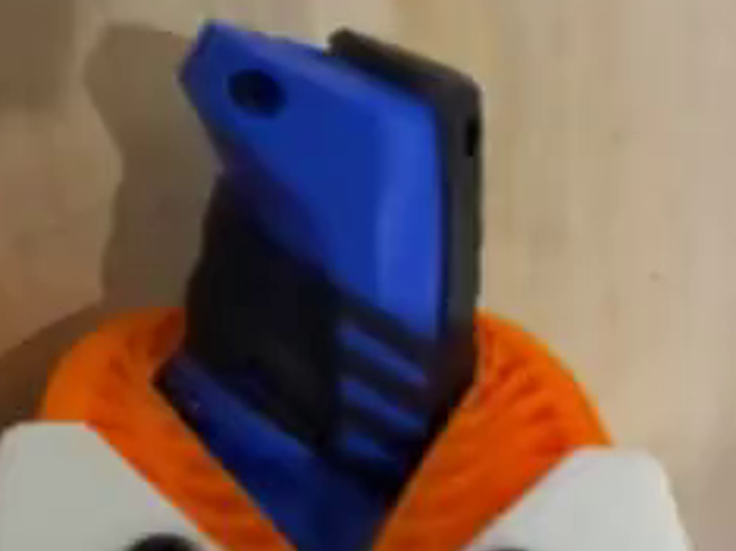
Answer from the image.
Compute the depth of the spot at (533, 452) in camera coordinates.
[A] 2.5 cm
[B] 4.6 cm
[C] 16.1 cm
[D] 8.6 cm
[C]
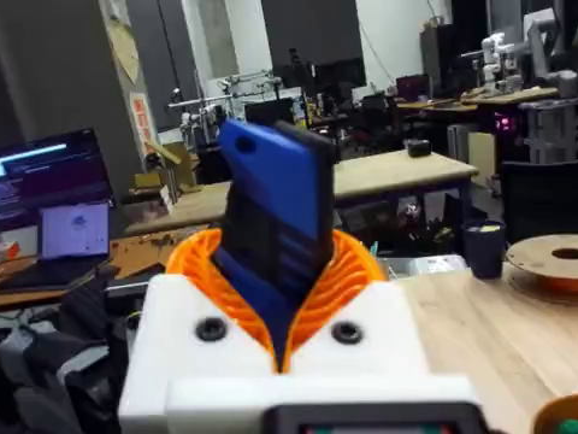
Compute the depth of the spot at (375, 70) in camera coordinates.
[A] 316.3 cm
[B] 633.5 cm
[B]
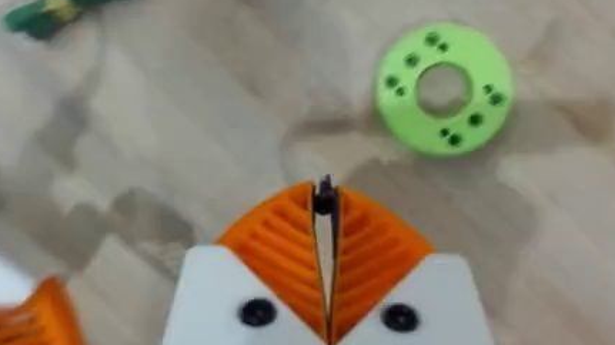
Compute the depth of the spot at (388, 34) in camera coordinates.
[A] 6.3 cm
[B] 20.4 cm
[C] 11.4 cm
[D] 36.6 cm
[D]
